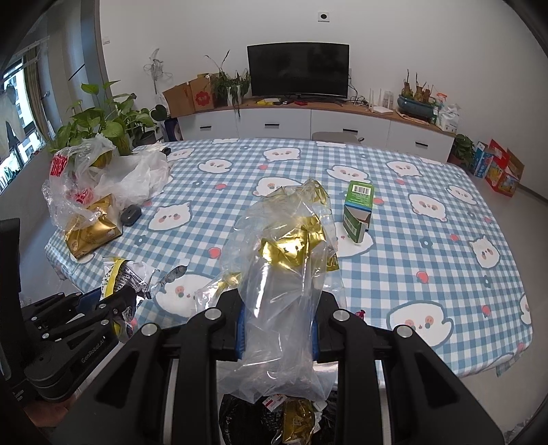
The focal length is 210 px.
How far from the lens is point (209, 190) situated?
0.45 m

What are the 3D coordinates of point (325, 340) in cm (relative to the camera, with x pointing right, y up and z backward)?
(1.7, -4.2, -6.7)

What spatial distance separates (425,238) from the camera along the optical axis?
1.066 ft

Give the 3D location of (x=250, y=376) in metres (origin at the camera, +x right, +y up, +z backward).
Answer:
(-0.013, -0.067, -0.074)

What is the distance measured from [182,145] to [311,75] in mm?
1122

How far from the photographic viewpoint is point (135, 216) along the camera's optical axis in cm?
39.1

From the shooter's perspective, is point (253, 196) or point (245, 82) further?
point (245, 82)

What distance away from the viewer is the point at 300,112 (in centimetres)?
132.6

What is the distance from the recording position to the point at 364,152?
552 mm

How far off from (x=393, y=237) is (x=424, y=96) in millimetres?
1491

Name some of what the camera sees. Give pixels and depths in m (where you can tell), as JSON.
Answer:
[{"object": "clear plastic wrapper", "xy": [284, 260]}, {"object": "black trash bag", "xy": [246, 421]}, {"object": "green carton", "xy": [357, 212], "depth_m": 0.327}]

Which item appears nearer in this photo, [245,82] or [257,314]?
[257,314]

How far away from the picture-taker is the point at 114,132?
0.36 metres

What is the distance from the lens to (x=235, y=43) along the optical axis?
118.4 centimetres

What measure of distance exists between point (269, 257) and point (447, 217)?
46.5 centimetres

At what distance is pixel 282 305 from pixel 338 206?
0.34 metres

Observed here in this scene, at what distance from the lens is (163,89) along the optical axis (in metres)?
1.54

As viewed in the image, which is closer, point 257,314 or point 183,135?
point 257,314
